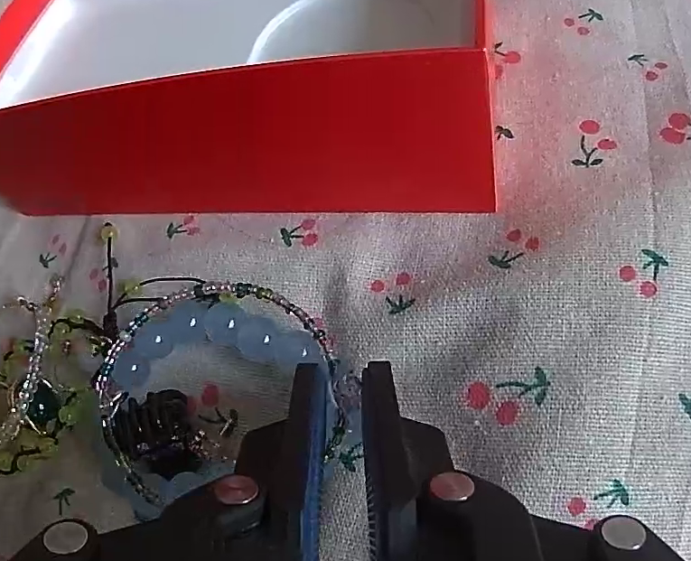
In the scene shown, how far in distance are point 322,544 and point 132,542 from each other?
57 millimetres

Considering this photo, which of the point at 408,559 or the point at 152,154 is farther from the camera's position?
the point at 152,154

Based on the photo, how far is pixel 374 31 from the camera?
0.456 feet

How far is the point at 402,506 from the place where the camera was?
0.08 meters

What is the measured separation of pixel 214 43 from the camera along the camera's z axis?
15.4 centimetres

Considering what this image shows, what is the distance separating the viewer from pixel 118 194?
0.548 ft

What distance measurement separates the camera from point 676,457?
0.332 ft

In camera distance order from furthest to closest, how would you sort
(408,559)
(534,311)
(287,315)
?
(287,315) → (534,311) → (408,559)

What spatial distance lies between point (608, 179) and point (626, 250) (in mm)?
22

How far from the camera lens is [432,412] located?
125mm

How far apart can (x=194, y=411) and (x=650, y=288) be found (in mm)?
119

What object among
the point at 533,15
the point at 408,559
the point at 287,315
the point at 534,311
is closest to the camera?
the point at 408,559

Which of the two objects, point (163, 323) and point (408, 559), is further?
point (163, 323)

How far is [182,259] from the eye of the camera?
0.16 m

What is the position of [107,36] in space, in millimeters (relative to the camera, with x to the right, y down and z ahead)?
(-86, -86, 173)

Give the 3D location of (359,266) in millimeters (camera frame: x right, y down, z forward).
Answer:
(4, -4, 145)

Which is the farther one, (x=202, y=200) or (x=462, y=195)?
(x=202, y=200)

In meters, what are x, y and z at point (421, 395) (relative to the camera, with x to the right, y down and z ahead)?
(0.018, 0.027, 0.128)

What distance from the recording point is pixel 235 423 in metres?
0.14

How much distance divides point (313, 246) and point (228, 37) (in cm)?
6.9

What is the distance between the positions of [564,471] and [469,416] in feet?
0.08

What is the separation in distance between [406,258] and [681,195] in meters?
0.07

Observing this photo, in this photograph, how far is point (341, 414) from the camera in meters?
0.13
